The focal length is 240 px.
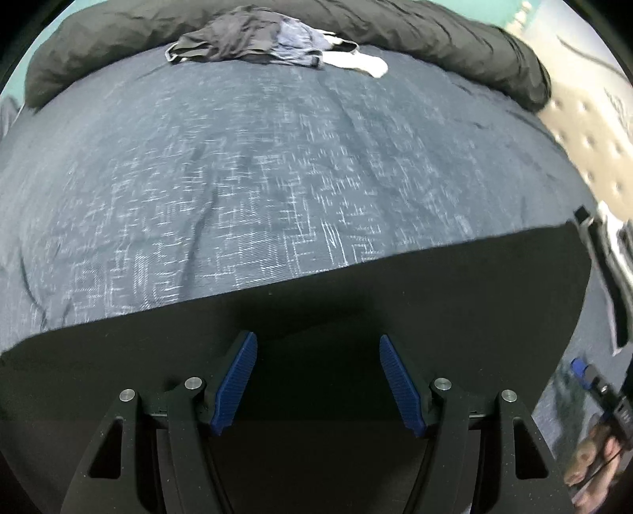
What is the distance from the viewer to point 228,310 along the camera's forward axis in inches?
4.85

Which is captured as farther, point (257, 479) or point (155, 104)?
point (155, 104)

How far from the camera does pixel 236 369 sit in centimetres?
8.5

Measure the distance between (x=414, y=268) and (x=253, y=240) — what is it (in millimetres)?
111

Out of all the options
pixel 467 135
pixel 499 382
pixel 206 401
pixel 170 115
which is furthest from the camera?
pixel 467 135

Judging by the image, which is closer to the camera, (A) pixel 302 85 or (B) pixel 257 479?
(B) pixel 257 479

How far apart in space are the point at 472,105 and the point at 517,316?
509 mm

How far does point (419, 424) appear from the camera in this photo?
62 mm

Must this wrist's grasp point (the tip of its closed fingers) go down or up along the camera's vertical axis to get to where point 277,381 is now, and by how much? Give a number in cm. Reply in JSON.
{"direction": "down", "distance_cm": 2.1}

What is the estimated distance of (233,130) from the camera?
20.1 cm

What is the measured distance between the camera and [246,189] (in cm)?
17.7

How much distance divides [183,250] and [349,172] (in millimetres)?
151

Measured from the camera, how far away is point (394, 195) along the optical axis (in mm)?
206

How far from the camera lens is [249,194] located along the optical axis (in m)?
0.18

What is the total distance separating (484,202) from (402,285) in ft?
0.65

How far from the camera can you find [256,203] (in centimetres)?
17.4

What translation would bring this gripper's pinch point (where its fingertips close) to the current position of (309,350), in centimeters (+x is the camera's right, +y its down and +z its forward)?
(-0.4, 0.6, -0.6)

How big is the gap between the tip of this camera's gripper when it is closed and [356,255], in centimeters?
7.0

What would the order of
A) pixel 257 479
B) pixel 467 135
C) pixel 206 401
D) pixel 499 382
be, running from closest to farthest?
pixel 206 401 < pixel 257 479 < pixel 499 382 < pixel 467 135

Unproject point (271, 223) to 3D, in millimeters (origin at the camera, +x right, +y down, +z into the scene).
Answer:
(-32, -35, 170)

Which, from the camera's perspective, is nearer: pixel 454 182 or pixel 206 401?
pixel 206 401

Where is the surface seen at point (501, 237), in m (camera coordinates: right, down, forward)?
(0.185, -0.035, 0.194)

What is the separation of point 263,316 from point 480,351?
15.1 cm

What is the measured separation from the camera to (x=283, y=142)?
0.21 meters

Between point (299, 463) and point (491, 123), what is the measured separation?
650 millimetres

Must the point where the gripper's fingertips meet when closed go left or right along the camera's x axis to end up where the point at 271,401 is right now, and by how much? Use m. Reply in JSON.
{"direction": "left", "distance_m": 0.023}

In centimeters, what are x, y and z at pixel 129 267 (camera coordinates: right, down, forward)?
(-13.1, -0.3, 13.6)
